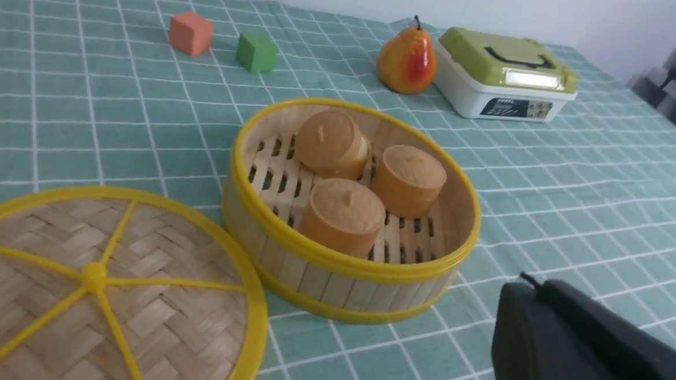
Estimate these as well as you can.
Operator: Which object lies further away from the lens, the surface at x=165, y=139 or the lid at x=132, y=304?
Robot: The surface at x=165, y=139.
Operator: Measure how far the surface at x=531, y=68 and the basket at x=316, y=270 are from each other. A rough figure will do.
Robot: About 20in.
